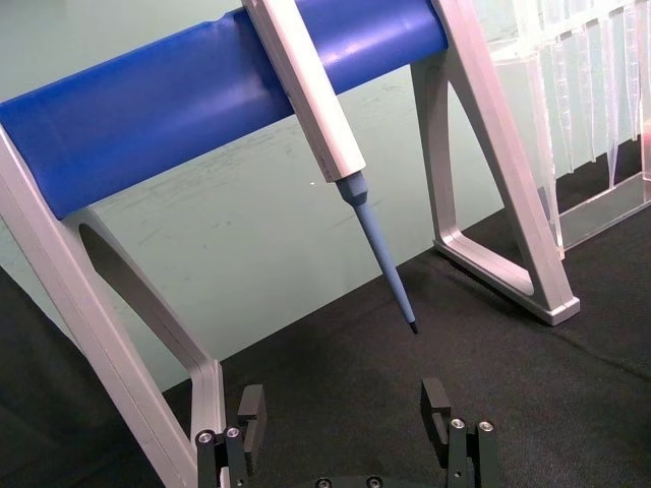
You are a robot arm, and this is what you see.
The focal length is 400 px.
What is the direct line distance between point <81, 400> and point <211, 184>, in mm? 363 mm
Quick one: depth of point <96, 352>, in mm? 223 mm
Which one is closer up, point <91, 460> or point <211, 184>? point <91, 460>
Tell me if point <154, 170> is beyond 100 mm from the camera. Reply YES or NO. YES
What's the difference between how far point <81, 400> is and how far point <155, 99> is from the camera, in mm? 342 mm
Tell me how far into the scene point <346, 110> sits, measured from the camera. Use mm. 666 mm
